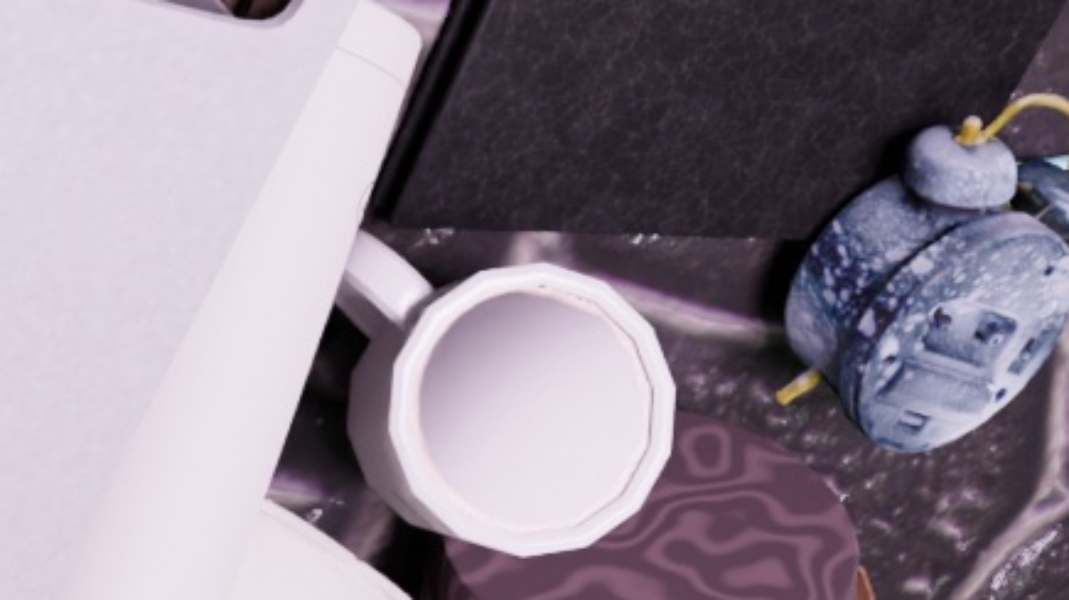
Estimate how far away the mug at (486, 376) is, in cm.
61.7
